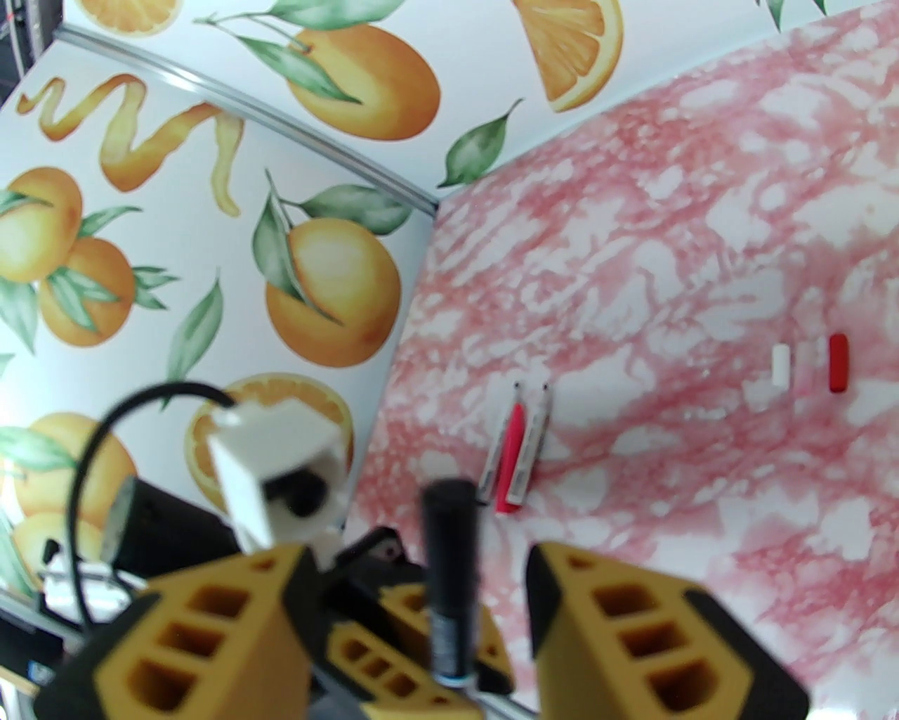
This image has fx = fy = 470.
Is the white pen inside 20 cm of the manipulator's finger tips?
No
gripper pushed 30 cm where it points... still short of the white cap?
No
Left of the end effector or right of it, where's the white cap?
Should be right.
